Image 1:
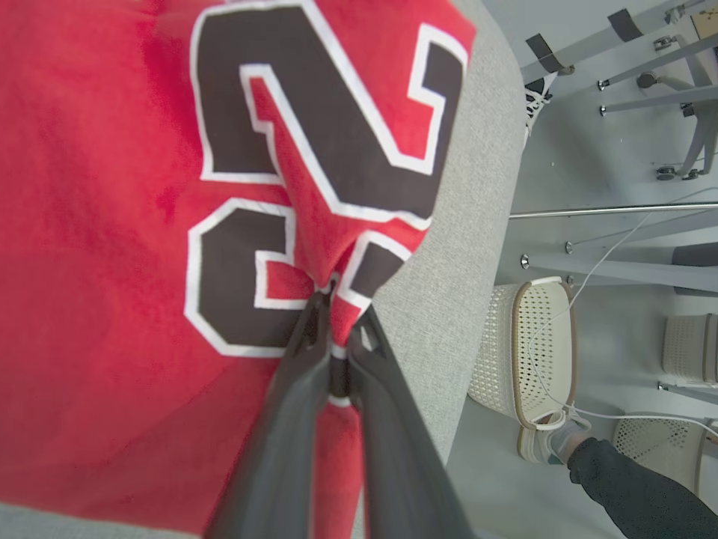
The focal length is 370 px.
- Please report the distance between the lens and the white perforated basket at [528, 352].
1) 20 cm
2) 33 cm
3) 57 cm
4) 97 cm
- 4) 97 cm
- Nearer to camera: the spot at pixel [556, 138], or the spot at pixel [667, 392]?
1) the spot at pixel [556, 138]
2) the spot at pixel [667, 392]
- 1) the spot at pixel [556, 138]
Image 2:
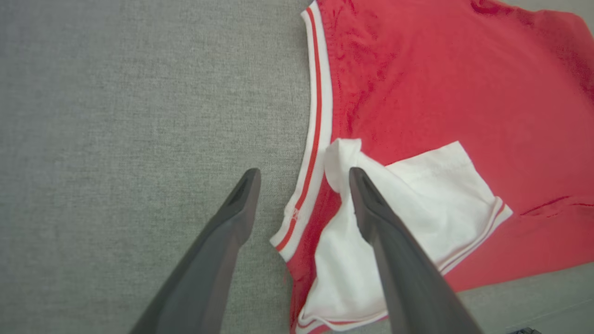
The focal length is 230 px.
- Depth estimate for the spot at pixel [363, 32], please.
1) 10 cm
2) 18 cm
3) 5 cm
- 2) 18 cm
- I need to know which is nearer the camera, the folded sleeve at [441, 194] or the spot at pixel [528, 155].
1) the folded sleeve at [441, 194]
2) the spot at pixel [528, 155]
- 1) the folded sleeve at [441, 194]
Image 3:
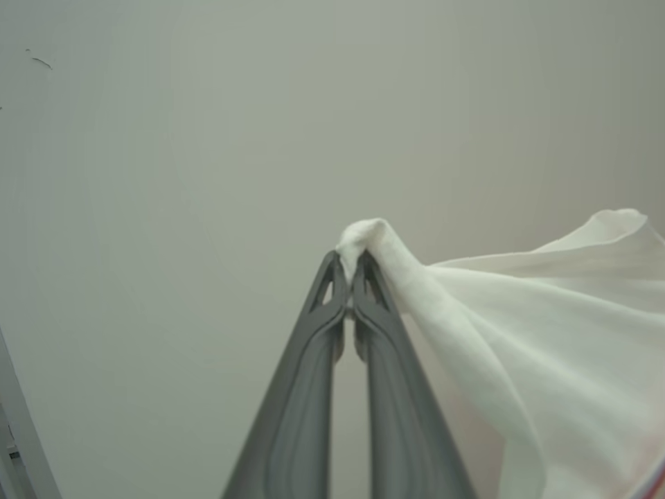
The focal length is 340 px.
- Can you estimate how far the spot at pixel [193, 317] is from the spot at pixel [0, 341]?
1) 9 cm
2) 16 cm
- 2) 16 cm
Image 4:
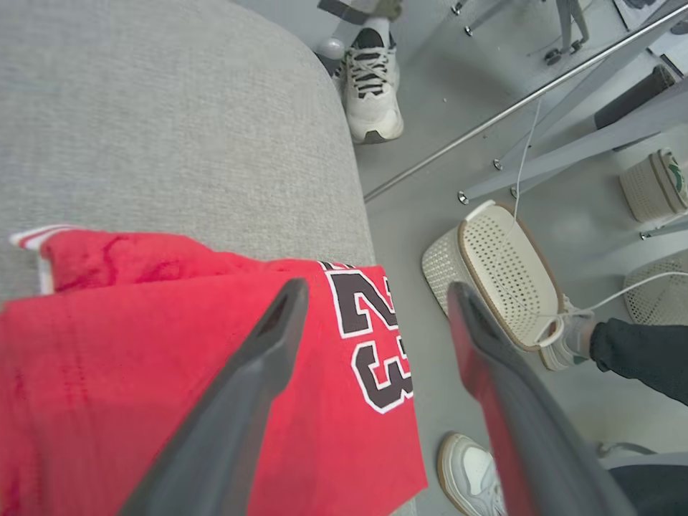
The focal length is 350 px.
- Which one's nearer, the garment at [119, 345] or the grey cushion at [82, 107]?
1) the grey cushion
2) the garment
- 2) the garment
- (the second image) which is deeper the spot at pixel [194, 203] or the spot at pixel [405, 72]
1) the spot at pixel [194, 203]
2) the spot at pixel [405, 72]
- 2) the spot at pixel [405, 72]
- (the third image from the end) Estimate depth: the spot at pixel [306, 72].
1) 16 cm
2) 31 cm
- 1) 16 cm
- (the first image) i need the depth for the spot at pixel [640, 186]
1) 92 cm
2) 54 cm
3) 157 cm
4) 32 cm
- 3) 157 cm
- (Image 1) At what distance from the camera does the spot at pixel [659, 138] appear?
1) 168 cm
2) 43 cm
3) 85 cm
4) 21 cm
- 1) 168 cm
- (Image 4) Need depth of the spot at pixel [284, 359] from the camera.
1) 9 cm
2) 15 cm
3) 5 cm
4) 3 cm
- 1) 9 cm
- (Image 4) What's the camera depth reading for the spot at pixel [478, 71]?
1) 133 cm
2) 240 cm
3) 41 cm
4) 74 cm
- 1) 133 cm
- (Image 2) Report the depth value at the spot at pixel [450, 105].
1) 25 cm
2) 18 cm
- 2) 18 cm
